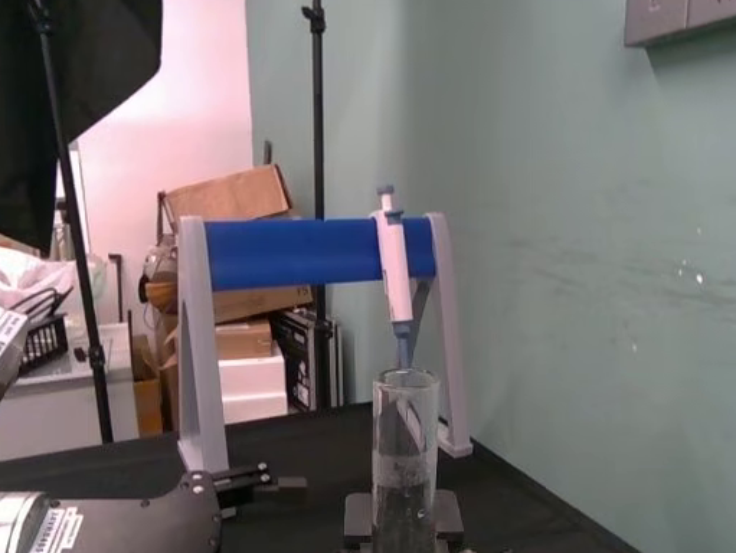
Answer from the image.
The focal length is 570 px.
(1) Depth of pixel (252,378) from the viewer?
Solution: Somewhere near 169.7 centimetres.
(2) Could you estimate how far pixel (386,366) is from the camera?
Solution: Its depth is about 153.9 centimetres.
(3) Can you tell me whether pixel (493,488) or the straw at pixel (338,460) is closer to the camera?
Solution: I can't spot any straw.
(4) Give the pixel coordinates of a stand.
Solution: (46,72)
